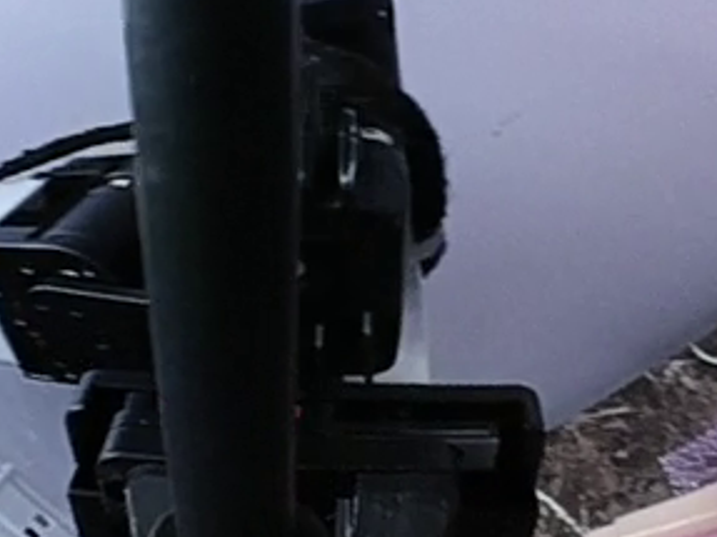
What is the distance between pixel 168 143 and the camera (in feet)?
0.193

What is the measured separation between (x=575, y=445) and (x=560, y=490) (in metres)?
0.043

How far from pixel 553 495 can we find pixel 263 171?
0.559m

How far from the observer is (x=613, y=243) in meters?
0.646

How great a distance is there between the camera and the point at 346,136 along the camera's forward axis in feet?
0.374

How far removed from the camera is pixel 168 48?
0.181 ft

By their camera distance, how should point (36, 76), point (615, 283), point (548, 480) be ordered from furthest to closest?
point (615, 283)
point (548, 480)
point (36, 76)

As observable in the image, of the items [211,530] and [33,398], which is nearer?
[211,530]

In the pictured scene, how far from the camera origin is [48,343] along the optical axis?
0.271 m

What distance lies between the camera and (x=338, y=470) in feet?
0.532

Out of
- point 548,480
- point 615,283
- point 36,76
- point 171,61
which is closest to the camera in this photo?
point 171,61

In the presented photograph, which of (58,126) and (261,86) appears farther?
(58,126)

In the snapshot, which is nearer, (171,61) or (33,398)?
(171,61)

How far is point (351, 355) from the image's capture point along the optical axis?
0.476ft

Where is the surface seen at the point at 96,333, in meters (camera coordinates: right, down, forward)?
(-0.081, 0.021, 0.257)

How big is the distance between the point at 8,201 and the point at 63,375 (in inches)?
2.58

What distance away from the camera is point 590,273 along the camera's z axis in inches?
25.68

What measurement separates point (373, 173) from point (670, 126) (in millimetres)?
568

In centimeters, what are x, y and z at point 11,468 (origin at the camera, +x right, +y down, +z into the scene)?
(-18.3, 11.2, 42.8)

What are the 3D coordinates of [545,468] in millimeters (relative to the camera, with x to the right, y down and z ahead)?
(136, 145, 601)

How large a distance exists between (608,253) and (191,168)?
0.624m

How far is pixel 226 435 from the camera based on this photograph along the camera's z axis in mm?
73

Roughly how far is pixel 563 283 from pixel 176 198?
61.6 cm
